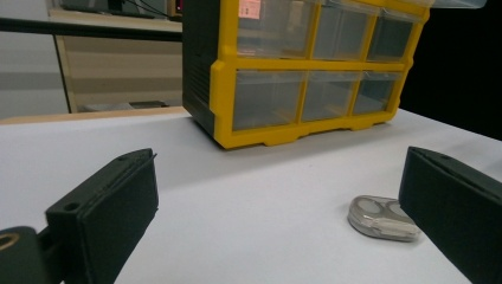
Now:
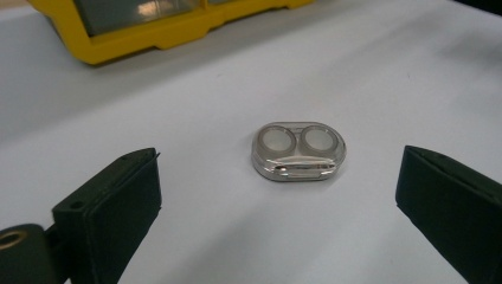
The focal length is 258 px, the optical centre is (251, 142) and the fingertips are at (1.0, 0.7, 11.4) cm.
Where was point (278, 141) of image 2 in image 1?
[370, 207]
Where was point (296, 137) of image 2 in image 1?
[383, 207]
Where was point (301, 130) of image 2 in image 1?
[385, 203]
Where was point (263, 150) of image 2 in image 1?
[360, 211]
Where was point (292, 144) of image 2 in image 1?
[380, 210]
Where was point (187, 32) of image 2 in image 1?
[285, 137]
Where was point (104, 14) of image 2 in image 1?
[241, 119]
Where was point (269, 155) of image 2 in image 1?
[365, 214]
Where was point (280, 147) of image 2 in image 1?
[372, 211]
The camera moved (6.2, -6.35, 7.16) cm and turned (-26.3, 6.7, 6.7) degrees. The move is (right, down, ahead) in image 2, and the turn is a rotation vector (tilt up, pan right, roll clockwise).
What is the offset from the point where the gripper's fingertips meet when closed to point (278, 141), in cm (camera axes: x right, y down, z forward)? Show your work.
Match in image 1: (370, 207)
Lens distortion: small
Corrected for the turn = (370, 207) rotated by (26.3, -6.7, -6.7) degrees = (335, 74)
Parallax in y = 74 − 141 = -67 px
Pixels from centre = 74 − 142 = -68 px
Depth = (focal length × move down − pixels from centre × move ahead) ÷ parallax = (258 × (-6.35) − (-68) × 7.16) ÷ (-67) = (-1638.3 − (-486.88)) ÷ (-67) = -1151.42 ÷ (-67) = 17.2 cm
Right of the camera = (x − centre x) × depth ÷ focal length = (278 − 251) × 17.2 ÷ 258 = 1.8 cm
Down from the camera = (y − centre y) × depth ÷ focal length = (141 − 142) × 17.2 ÷ 258 = -0.1 cm
Offset = (right, down, depth) − fingertips = (1.8, -0.1, 17.2) − (1.0, 0.7, 11.4) = (0.8, -0.8, 5.8) cm
Between the fingers? no
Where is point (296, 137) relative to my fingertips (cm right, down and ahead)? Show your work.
Match in image 1: (383, 207)
Lens distortion: small
Corrected for the turn = (383, 207) rotated by (26.3, -6.7, -6.7) degrees = (347, 73)
Parallax in y = 73 − 137 = -64 px
Pixels from centre = 73 − 142 = -69 px
Depth = (focal length × move down − pixels from centre × move ahead) ÷ parallax = (258 × (-6.35) − (-69) × 7.16) ÷ (-64) = (-1638.3 − (-494.04)) ÷ (-64) = -1144.26 ÷ (-64) = 17.9 cm
Right of the camera = (x − centre x) × depth ÷ focal length = (296 − 251) × 17.9 ÷ 258 = 3.1 cm
Down from the camera = (y − centre y) × depth ÷ focal length = (137 − 142) × 17.9 ÷ 258 = -0.3 cm
Offset = (right, down, depth) − fingertips = (3.1, -0.3, 17.9) − (1.0, 0.7, 11.4) = (2.1, -1.0, 6.5) cm
Between the fingers? no
